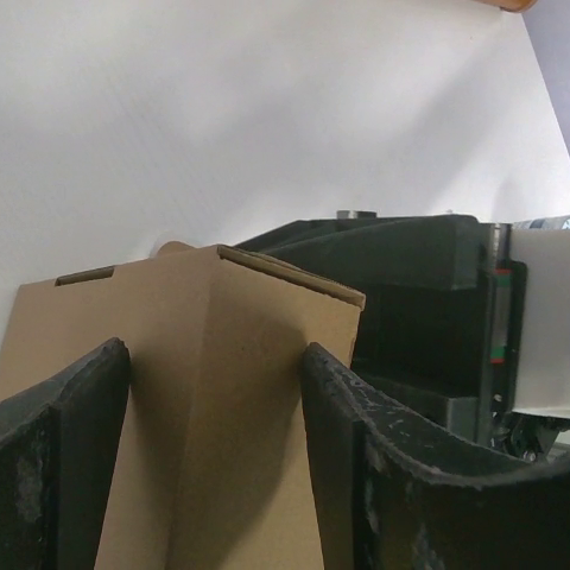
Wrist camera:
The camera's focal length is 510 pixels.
- Is 5 centimeters more than the distance from the fingertips to the cardboard at (214, 311)?
= yes
